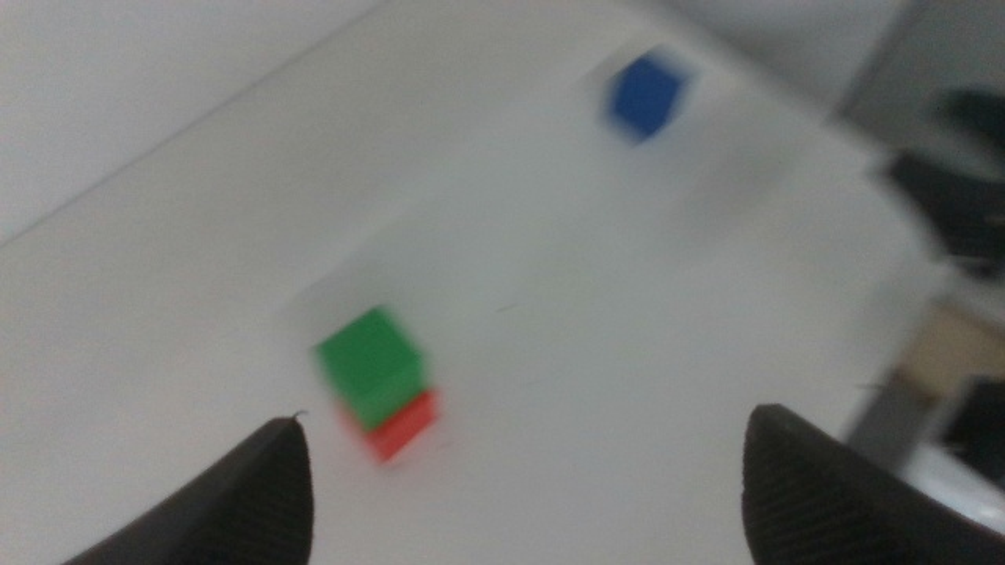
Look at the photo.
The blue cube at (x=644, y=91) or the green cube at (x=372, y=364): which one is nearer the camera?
the green cube

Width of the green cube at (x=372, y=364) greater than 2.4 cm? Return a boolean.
true

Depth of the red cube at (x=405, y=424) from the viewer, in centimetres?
48.2 cm

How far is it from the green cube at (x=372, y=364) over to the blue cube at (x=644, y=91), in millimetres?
367 mm

